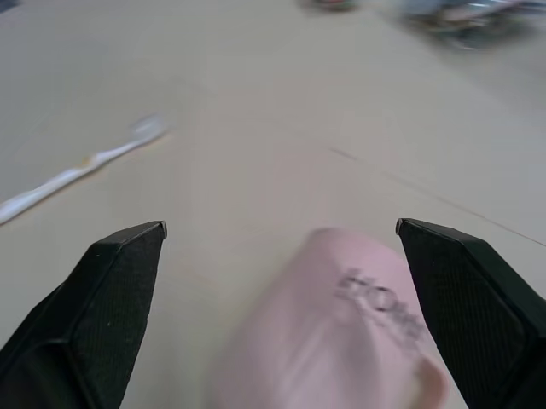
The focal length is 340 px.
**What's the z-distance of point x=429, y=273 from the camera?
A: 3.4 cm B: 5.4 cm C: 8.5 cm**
C

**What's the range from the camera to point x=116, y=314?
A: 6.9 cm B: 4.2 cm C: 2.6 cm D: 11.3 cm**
A

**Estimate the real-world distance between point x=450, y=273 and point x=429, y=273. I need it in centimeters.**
1.0 cm

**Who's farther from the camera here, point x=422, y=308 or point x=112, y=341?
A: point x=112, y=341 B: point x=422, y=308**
B

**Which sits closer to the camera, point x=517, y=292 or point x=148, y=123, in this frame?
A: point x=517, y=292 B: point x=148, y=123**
A

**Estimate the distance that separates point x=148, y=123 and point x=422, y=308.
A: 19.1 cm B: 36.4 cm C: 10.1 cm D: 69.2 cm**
B

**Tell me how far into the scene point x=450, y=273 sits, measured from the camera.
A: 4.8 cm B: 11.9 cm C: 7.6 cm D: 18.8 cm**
C

